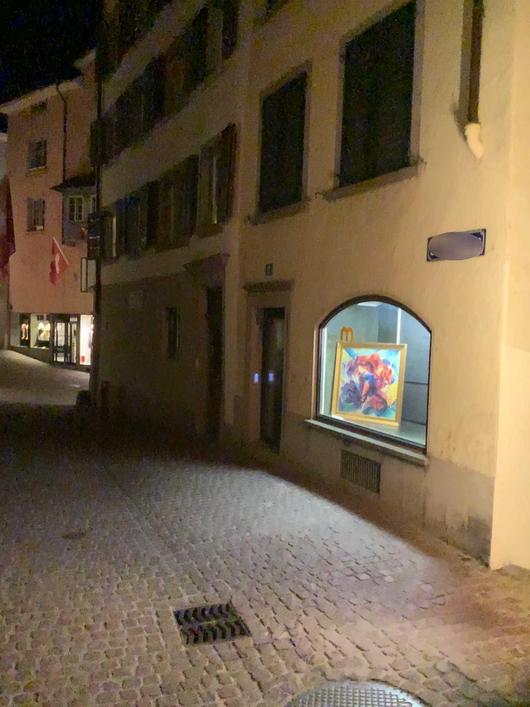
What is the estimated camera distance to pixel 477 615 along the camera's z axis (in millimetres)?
3676

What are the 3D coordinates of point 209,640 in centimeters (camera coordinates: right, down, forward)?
(-31, 169, 337)

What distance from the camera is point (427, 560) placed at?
4.60 metres

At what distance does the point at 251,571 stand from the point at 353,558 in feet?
2.72

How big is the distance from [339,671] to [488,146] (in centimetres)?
378

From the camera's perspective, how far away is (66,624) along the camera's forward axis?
11.4 ft

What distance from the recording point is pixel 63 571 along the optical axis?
4191mm

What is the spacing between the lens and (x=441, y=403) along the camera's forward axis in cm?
482

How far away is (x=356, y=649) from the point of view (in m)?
3.24

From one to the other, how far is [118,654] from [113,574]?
3.49ft

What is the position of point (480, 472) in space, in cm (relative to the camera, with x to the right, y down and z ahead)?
(169, 99, 459)

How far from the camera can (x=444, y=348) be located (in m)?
4.77

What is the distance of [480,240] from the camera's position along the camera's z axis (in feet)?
15.0

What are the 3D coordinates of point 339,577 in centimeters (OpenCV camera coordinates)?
(54, 166, 420)

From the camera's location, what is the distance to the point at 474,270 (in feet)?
15.2
